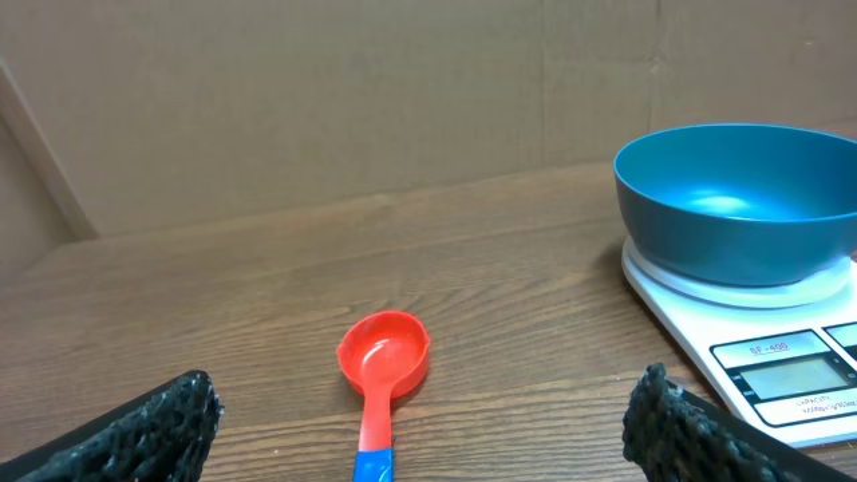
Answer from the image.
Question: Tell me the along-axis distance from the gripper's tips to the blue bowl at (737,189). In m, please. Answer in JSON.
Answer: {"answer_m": 0.282}

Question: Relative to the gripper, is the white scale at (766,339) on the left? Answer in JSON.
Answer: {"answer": false}

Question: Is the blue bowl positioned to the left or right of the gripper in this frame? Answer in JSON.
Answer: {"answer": "right"}

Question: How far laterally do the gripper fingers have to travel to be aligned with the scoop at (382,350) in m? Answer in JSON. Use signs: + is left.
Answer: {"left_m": 0.036}

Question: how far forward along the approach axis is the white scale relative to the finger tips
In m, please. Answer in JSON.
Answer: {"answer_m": 0.146}

